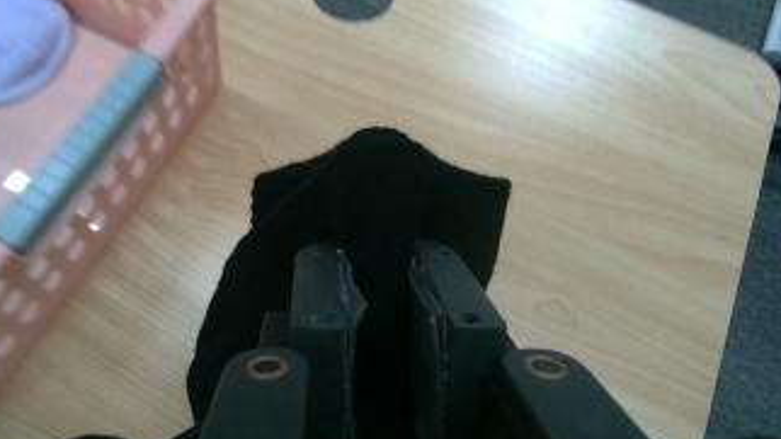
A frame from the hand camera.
Operator: The grey handle strip or the black sock: which one is farther away from the camera?
Robot: The grey handle strip.
Operator: Can u tell how long the grey handle strip is
[cm]
Robot: 7.9 cm.
